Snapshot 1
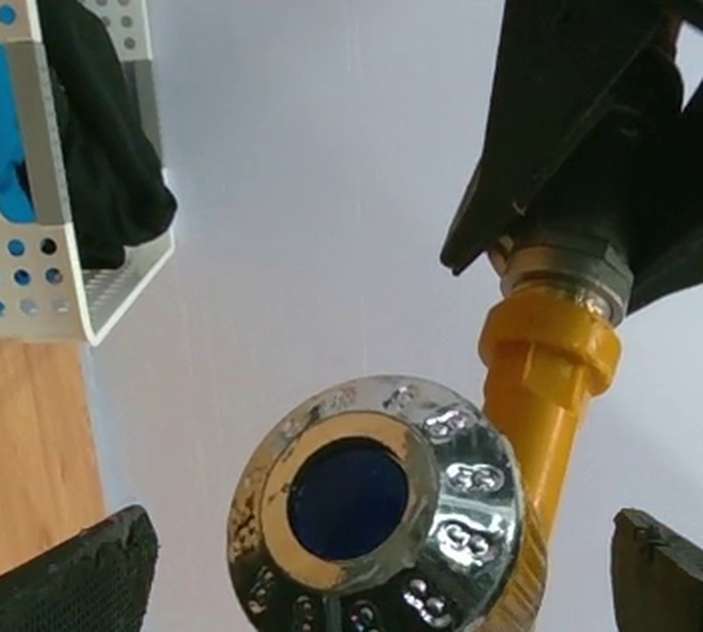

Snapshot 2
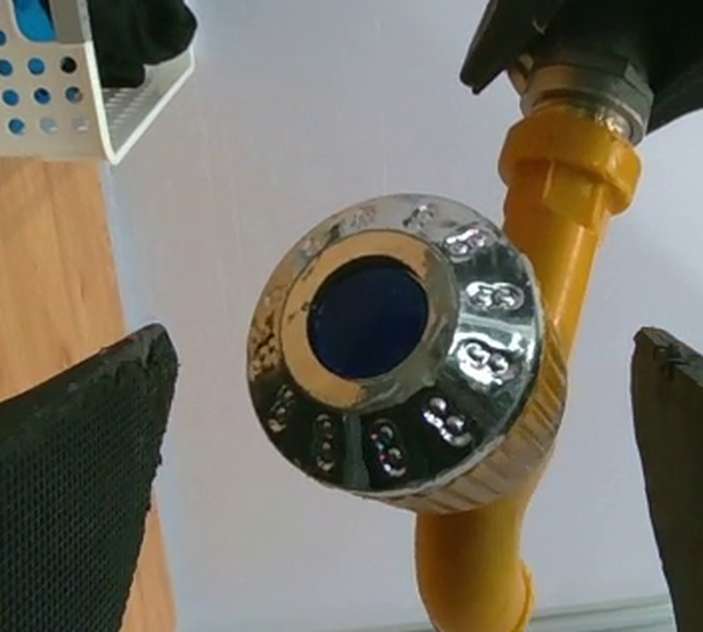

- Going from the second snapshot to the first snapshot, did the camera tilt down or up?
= up
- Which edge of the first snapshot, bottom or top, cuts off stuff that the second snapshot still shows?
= bottom
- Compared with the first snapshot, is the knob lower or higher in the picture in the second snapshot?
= higher
